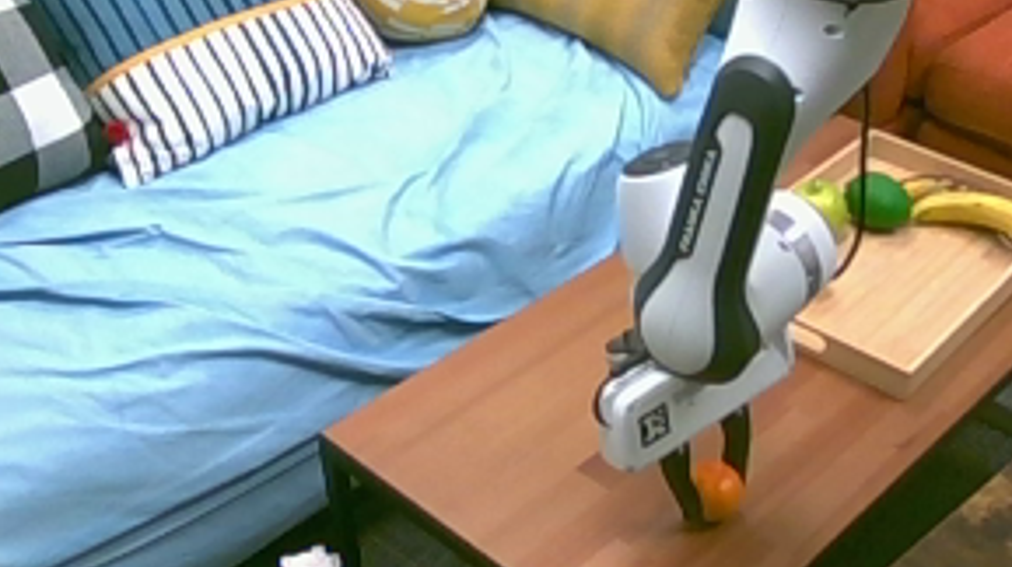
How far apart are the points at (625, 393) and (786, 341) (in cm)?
17.2
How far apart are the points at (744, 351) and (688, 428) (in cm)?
20.7
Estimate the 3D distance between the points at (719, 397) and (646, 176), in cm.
22.7
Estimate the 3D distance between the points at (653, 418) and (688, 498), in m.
0.103
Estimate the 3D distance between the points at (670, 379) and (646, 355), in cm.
2.9
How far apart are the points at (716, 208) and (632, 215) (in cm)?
14.6
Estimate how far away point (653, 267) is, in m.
1.098
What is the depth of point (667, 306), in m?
0.997
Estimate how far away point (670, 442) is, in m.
1.170
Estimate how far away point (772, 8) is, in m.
0.909
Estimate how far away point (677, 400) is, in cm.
116.6
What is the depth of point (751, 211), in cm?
93.9
